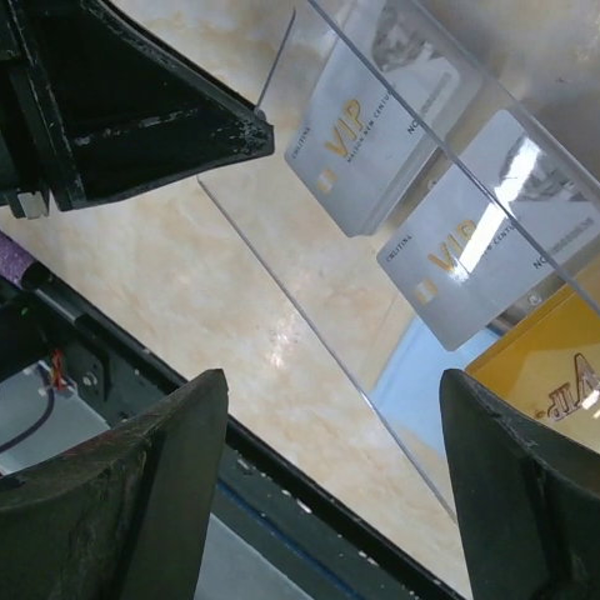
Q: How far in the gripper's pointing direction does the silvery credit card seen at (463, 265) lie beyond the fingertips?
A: 7.0 centimeters
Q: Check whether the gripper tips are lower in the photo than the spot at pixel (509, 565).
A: no
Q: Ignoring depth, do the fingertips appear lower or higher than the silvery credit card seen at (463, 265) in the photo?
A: lower
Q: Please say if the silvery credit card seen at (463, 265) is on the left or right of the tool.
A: right
